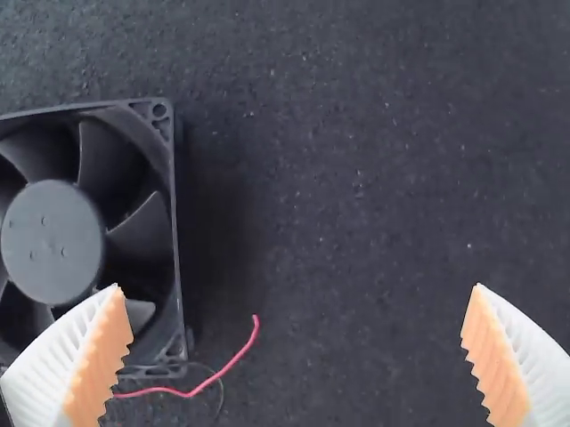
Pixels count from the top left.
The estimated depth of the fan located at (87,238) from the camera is 6 in.
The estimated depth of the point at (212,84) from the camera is 7 in.
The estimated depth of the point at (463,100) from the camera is 8 in.
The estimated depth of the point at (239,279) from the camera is 7 in.
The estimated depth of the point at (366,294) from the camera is 8 in.
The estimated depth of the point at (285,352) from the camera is 7 in.
